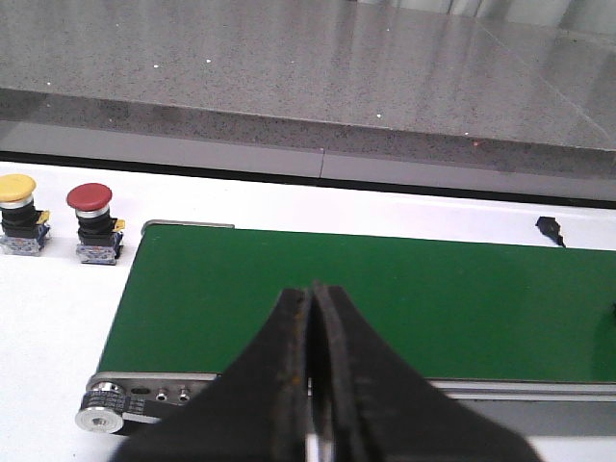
distance the surface at (x=432, y=365) to the surface at (x=174, y=110) (inches): 15.7
depth to the surface at (x=432, y=365) (inches): 13.3
camera proximity the surface at (x=288, y=433) vs the surface at (x=531, y=269): surface at (x=288, y=433)
